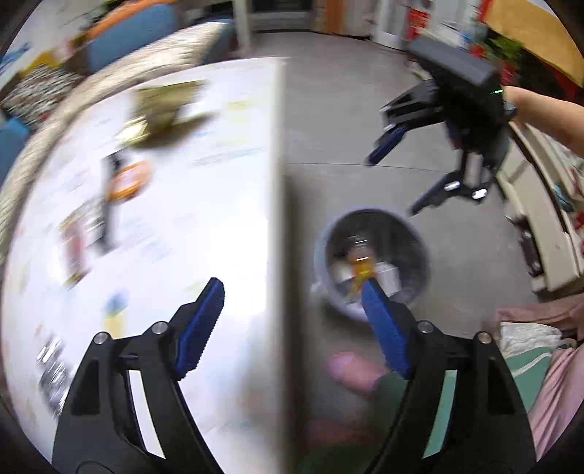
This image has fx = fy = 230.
Find the crumpled olive wrapper. Give the pixel, then the depth in m. Not visible? Then just say 'none'.
x=164, y=106, 0.254 m
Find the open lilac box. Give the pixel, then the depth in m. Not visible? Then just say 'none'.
none
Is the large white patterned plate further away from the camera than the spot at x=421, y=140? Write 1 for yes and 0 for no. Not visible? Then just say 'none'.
none
What depth does the camera see the dark strip at? Reply in plain English. Not visible? Then just say 'none'.
Roughly 0.223 m.
Compute the depth of the spot at x=366, y=199 in camera coordinates. Reply in plain English.
About 0.771 m.
What's the depth of the spot at x=297, y=200 in this frame? Reply in plain English.
Its depth is about 0.770 m.
Locate the white table and estimate the distance from the camera (m). Not visible? Then just say 'none'.
x=204, y=226, 0.206 m
Not the pixel distance, the real one: how far is the spot at x=227, y=144 from the orange packet at pixel x=127, y=180? Reply in plain English. Not visible? Then just say 'none'.
0.148 m
